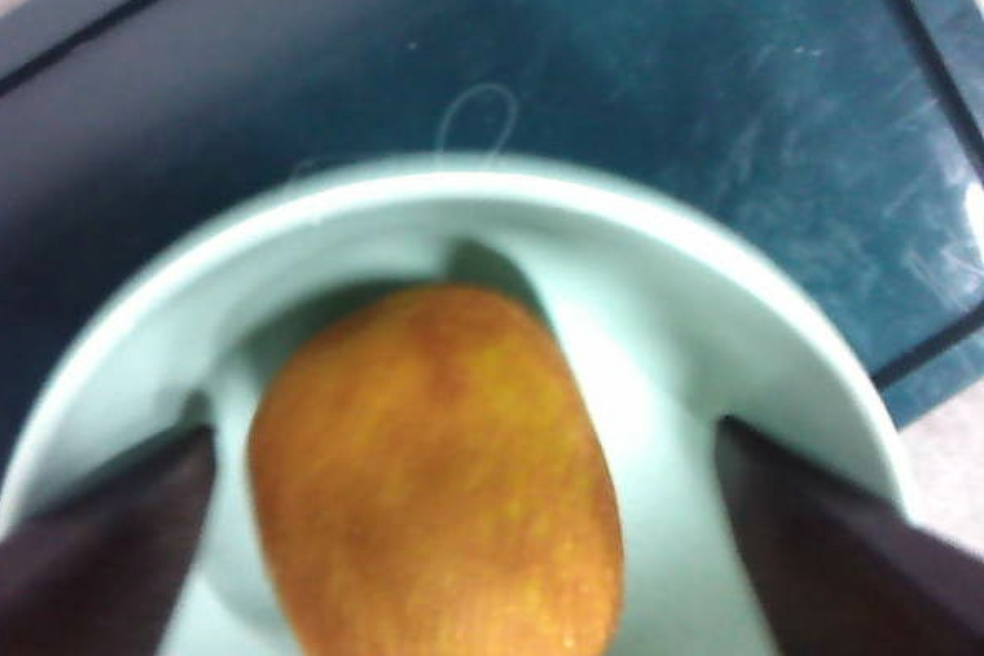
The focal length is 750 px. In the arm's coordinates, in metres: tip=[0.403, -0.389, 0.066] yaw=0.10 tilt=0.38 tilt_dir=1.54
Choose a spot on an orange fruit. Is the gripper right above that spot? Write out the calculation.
Orange fruit: at (432, 477)
Going straight down, the gripper lands at: (474, 441)
Error right in the image ~ -0.007 m
Error up in the image ~ 0.000 m
Image right, in the arm's axes = (cos(yaw), sin(yaw)) = (cos(0.10), sin(0.10)) = (0.995, 0.100)
Image up, in the arm's axes = (-sin(yaw), cos(yaw)) = (-0.100, 0.995)
Move = error right * image right + error up * image up = -0.007 * (0.995, 0.100) + 0.000 * (-0.100, 0.995) = (-0.007, -0.001) m
New position = tip + move = (0.403, -0.389) + (-0.007, -0.001) = (0.396, -0.390) m
Length of the move = sqrt((-0.007)**2 + (-0.001)**2) = 0.007 m
Lined up (within 0.02 m)? 0.007 < 0.02, so yes
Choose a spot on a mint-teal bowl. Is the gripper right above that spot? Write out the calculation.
Mint-teal bowl: at (473, 187)
Going straight down, the gripper lands at: (474, 441)
Error right in the image ~ 0.000 m
Error up in the image ~ 0.041 m
Image right, in the arm's axes = (cos(yaw), sin(yaw)) = (cos(0.10), sin(0.10)) = (0.995, 0.100)
Image up, in the arm's axes = (-sin(yaw), cos(yaw)) = (-0.100, 0.995)
Move = error right * image right + error up * image up = 0.000 * (0.995, 0.100) + 0.041 * (-0.100, 0.995) = (-0.004, 0.041) m
New position = tip + move = (0.403, -0.389) + (-0.004, 0.041) = (0.399, -0.348) m
Length of the move = sqrt((-0.004)**2 + 0.041**2) = 0.041 m
Lined up (within 0.02 m)? 0.041 >= 0.02, so no
